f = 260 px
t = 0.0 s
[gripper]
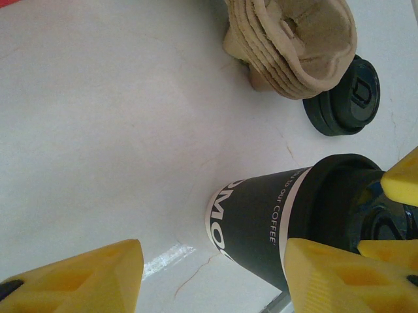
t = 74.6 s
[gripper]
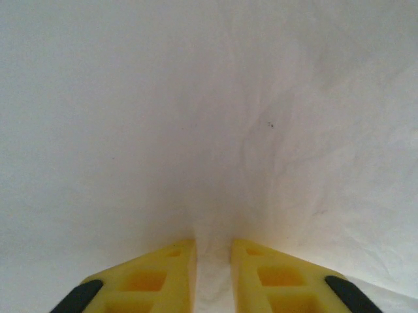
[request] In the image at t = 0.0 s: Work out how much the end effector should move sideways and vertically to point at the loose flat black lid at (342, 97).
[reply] The in-plane displacement between the gripper axis and the loose flat black lid at (342, 97) amounts to 0.131 metres to the right and 0.014 metres up.
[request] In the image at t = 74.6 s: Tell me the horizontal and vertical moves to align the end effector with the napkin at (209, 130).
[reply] Depth aside, aligning with the napkin at (209, 130) needs a move of 0.002 metres to the left and 0.045 metres up.
